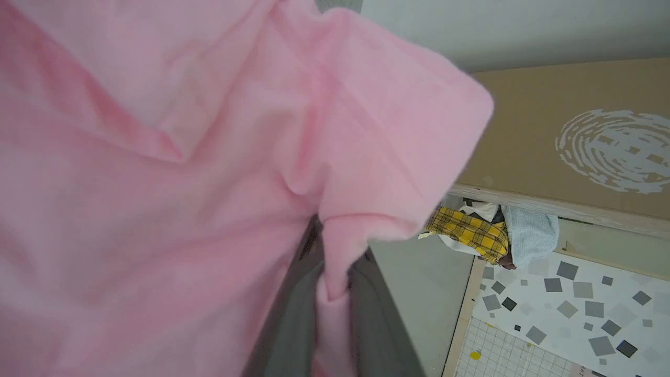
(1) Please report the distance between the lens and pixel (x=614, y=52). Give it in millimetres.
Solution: Roughly 369 mm from the viewpoint.
